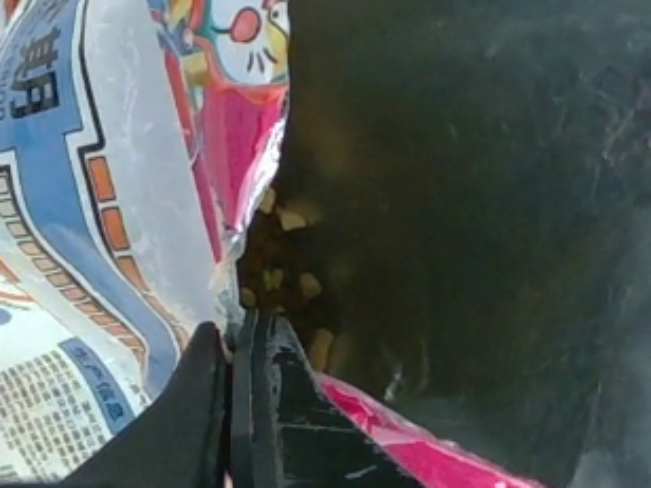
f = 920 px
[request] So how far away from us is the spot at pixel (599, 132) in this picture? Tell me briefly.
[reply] About 10.1 inches.
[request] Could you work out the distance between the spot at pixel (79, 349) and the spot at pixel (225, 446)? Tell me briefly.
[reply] Close to 4.2 inches.
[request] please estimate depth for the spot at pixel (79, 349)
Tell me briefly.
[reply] Its depth is about 7.6 inches.
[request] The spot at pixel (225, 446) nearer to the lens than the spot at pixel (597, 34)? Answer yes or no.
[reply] Yes.
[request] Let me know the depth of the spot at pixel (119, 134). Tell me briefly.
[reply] 5.9 inches or so.
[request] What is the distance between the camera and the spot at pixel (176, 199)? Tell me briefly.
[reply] 5.7 inches or so.
